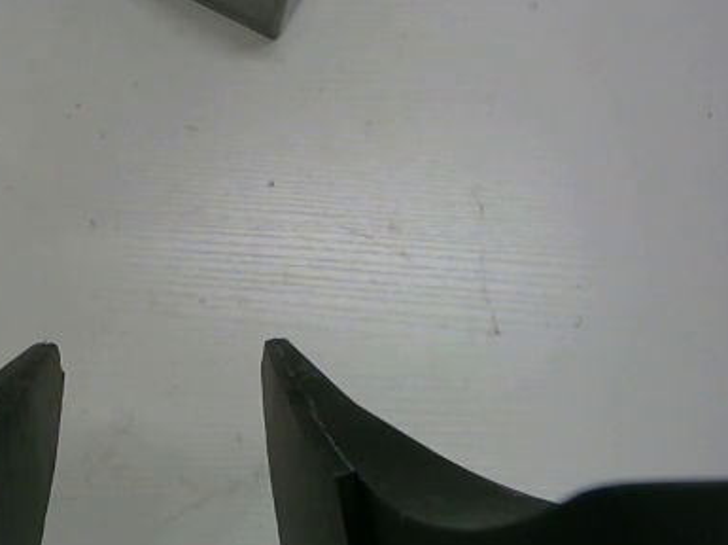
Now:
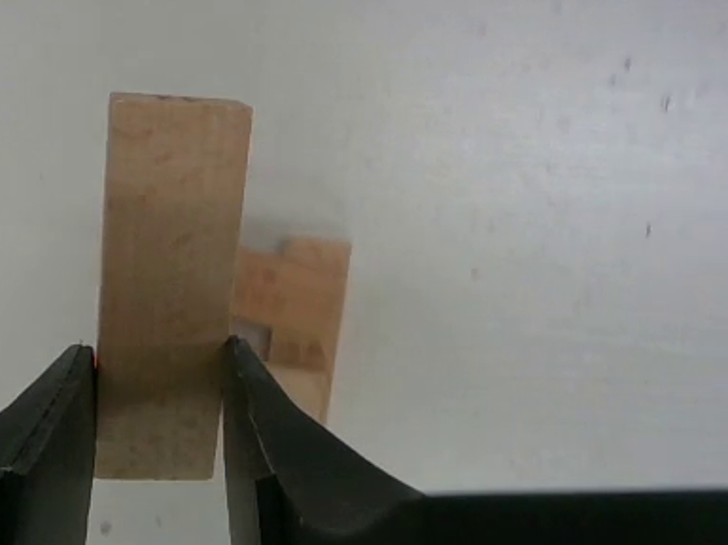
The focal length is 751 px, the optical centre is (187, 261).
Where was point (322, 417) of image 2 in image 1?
out of view
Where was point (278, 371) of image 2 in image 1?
out of view
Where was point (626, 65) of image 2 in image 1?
[76, 106]
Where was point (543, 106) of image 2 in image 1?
[21, 135]
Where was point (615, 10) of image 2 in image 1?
[68, 69]
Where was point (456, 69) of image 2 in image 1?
out of view
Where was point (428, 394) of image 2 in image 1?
out of view
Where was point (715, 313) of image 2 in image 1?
[137, 282]
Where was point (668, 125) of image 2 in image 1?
[103, 149]
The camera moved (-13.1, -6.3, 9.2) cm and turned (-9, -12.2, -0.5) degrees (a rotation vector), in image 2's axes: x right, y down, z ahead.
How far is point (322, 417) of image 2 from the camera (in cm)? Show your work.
In image 1: out of view, so can't triangulate
Depth ~ 27.1 cm
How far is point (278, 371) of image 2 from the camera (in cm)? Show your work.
In image 1: out of view, so can't triangulate
Depth ~ 26.8 cm
